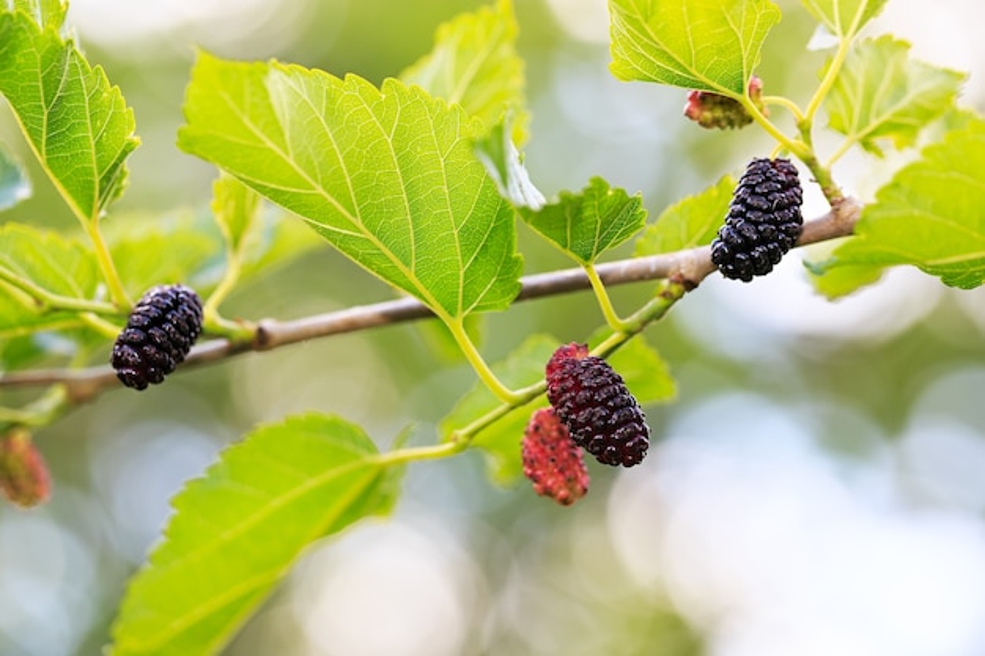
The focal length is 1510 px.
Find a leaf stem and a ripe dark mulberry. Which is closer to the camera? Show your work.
Leaf stem: pixel (480, 362), depth ≈ 25.9 cm
Ripe dark mulberry: pixel (760, 221), depth ≈ 23.3 cm
Comparison: 23.3 < 25.9
Answer: ripe dark mulberry
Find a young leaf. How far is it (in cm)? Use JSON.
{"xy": [365, 173], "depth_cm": 23.8}
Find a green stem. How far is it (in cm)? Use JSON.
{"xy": [107, 266], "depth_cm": 27.7}
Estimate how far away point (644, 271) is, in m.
0.266
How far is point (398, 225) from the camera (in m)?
0.245
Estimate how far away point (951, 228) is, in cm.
22.1
